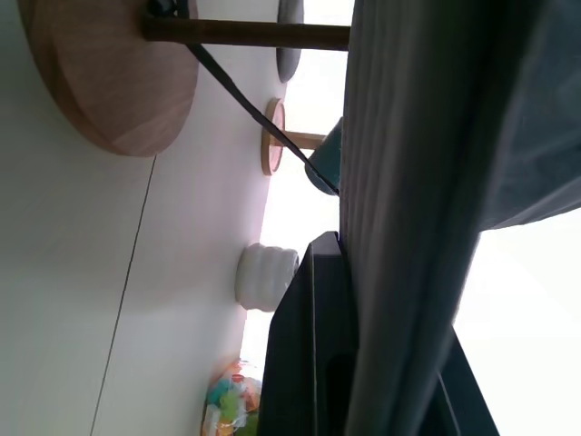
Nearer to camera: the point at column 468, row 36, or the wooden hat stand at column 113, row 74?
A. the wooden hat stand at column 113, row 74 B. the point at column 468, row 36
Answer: B. the point at column 468, row 36
